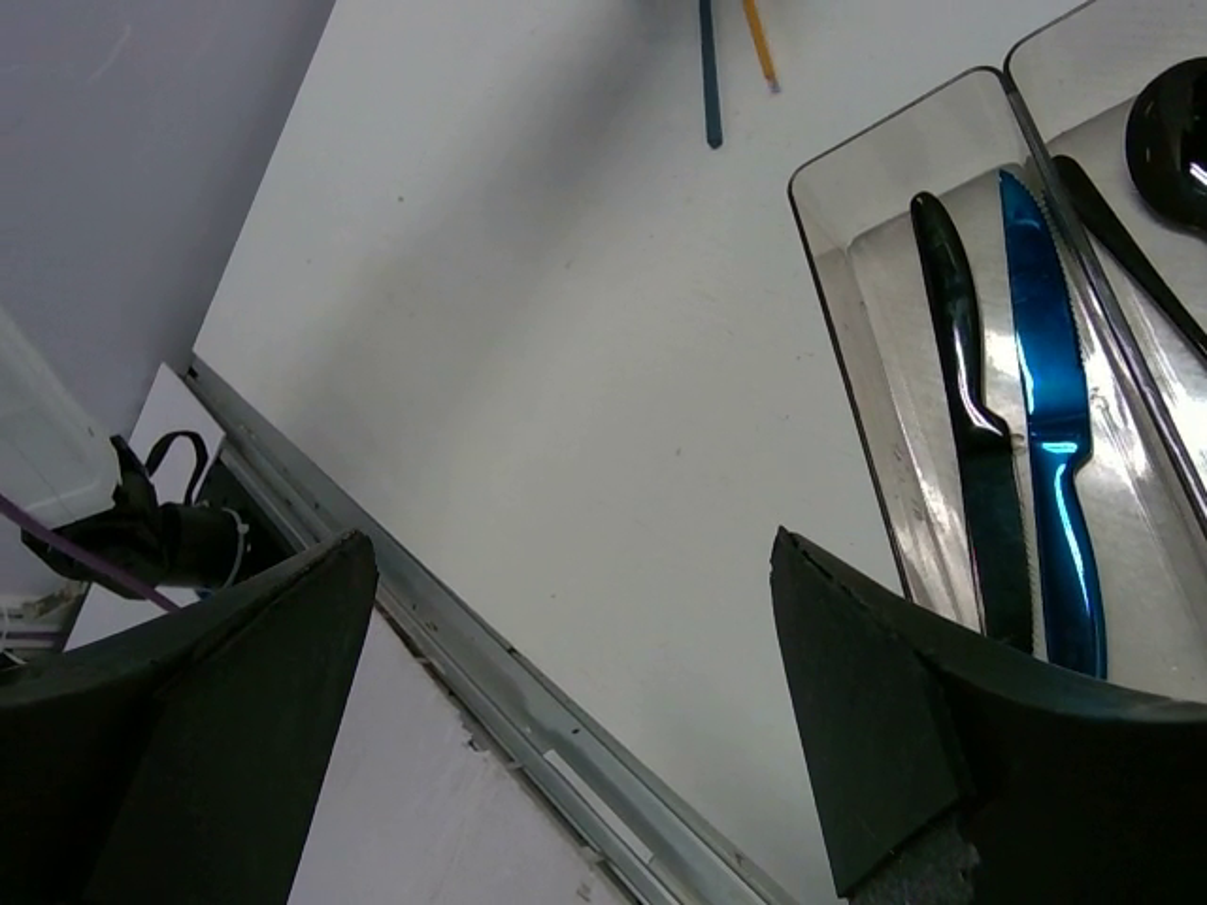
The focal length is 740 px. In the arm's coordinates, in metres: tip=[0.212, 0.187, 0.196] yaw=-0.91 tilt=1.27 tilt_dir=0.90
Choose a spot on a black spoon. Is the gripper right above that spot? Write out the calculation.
Black spoon: at (1170, 125)
Where the gripper would land: (868, 617)
Error right in the picture ≈ 0.124 m
Error up in the picture ≈ 0.156 m
Picture right, in the arm's axes = (cos(yaw), sin(yaw)) = (cos(-0.91), sin(-0.91)) = (0.614, -0.790)
Picture up, in the arm's axes = (-sin(yaw), cos(yaw)) = (0.790, 0.614)
Move = error right × picture right + error up × picture up = 0.124 × (0.614, -0.790) + 0.156 × (0.790, 0.614) = (0.199, -0.002) m
New position = tip + move = (0.212, 0.187) + (0.199, -0.002) = (0.411, 0.185) m
Distance to move = √(0.199² + (-0.002)²) = 0.199 m
Lined up (within 0.02 m)? 0.199 ≥ 0.02, so no
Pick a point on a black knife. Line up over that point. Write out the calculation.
Black knife: at (972, 432)
Where the gripper would land: (868, 617)
Error right in the picture ≈ 0.047 m
Error up in the picture ≈ 0.066 m
Picture right, in the arm's axes = (cos(yaw), sin(yaw)) = (cos(-0.91), sin(-0.91)) = (0.614, -0.790)
Picture up, in the arm's axes = (-sin(yaw), cos(yaw)) = (0.790, 0.614)
Move = error right × picture right + error up × picture up = 0.047 × (0.614, -0.790) + 0.066 × (0.790, 0.614) = (0.081, 0.003) m
New position = tip + move = (0.212, 0.187) + (0.081, 0.003) = (0.293, 0.190) m
Distance to move = √(0.081² + 0.003²) = 0.081 m
Lined up already (within 0.02 m)? 0.081 ≥ 0.02, so no
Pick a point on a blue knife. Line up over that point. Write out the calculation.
Blue knife: at (1055, 417)
Where the gripper would land: (868, 617)
Error right in the picture ≈ 0.075 m
Error up in the picture ≈ 0.066 m
Picture right, in the arm's axes = (cos(yaw), sin(yaw)) = (cos(-0.91), sin(-0.91)) = (0.614, -0.790)
Picture up, in the arm's axes = (-sin(yaw), cos(yaw)) = (0.790, 0.614)
Move = error right × picture right + error up × picture up = 0.075 × (0.614, -0.790) + 0.066 × (0.790, 0.614) = (0.098, -0.019) m
New position = tip + move = (0.212, 0.187) + (0.098, -0.019) = (0.310, 0.168) m
Distance to move = √(0.098² + (-0.019)²) = 0.100 m
Lined up already (within 0.02 m)? 0.100 ≥ 0.02, so no
